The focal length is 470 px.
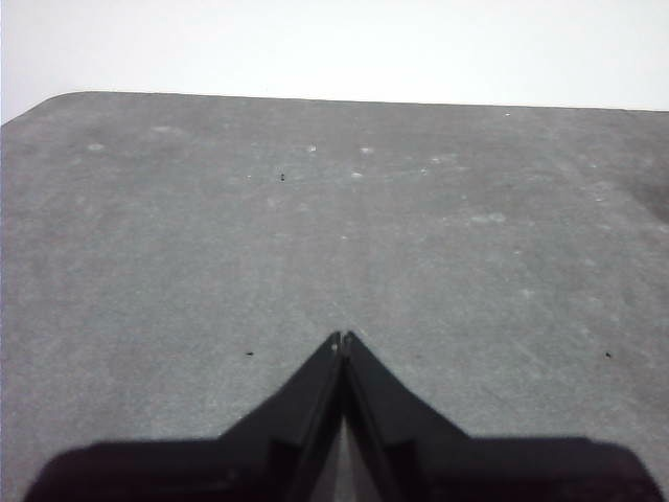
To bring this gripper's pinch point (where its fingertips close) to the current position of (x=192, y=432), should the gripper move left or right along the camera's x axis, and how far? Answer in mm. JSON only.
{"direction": "left", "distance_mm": 72}

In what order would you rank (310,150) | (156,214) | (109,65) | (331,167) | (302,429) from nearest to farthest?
1. (302,429)
2. (156,214)
3. (331,167)
4. (310,150)
5. (109,65)

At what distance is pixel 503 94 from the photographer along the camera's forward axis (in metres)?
0.70

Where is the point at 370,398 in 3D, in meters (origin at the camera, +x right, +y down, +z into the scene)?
(0.005, 0.029, 0.093)

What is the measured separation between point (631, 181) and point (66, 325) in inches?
20.95

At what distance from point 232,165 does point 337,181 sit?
0.364ft

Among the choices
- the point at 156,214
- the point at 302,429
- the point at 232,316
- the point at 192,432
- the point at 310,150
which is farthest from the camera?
the point at 310,150

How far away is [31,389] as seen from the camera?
0.25m

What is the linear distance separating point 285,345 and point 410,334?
0.08 metres

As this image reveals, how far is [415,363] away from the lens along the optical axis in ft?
0.90

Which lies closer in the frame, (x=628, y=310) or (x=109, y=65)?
(x=628, y=310)

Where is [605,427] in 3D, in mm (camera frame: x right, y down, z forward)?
(136, 91, 246)

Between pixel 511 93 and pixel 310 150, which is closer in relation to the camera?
pixel 310 150

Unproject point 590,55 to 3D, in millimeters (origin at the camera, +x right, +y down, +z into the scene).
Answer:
(349, -276, 672)

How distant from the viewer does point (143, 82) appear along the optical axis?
67.3 cm

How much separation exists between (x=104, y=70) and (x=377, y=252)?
52.6cm

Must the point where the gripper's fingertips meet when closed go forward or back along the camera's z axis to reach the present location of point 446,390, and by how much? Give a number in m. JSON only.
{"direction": "forward", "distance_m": 0.127}

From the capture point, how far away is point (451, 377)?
0.881 ft

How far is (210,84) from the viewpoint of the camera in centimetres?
67.7

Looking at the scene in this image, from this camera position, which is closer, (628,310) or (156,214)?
(628,310)

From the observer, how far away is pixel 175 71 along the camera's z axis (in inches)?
26.22

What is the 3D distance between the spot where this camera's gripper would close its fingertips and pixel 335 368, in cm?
2.3

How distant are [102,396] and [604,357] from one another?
0.28 m

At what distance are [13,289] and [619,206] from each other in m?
0.50

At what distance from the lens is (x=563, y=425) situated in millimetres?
246

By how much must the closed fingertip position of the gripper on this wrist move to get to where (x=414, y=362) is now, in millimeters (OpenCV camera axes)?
(42, 37, 143)

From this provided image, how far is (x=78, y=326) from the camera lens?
286 millimetres
